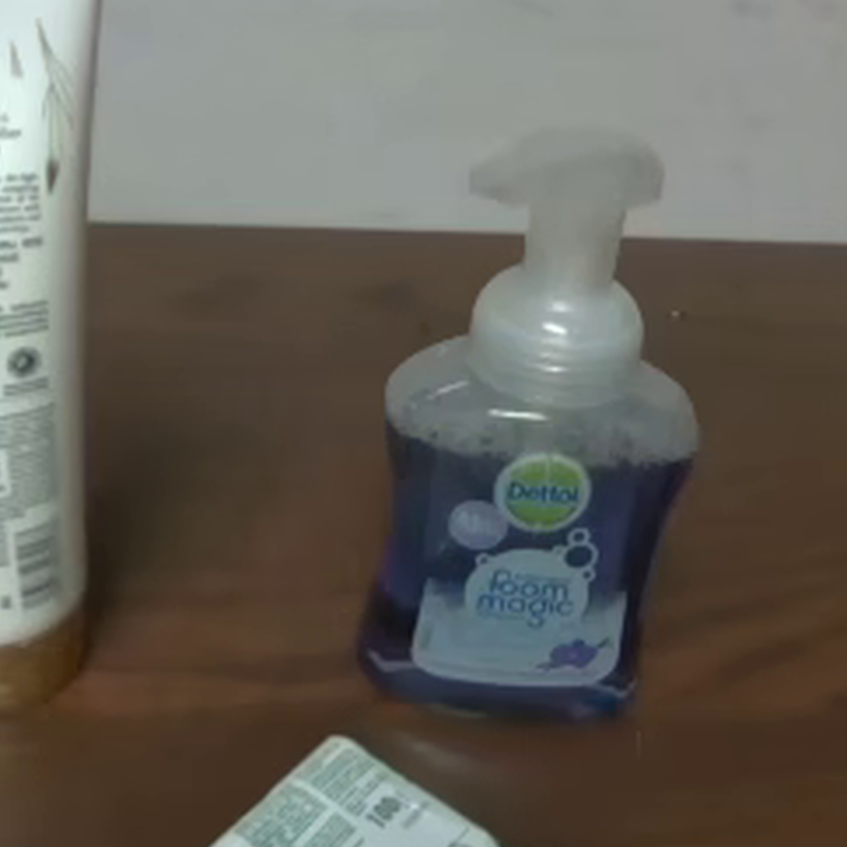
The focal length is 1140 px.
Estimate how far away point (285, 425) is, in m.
0.450
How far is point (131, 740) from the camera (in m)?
0.311
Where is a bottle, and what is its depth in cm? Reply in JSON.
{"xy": [544, 428], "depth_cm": 27.2}
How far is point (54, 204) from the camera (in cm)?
25.9
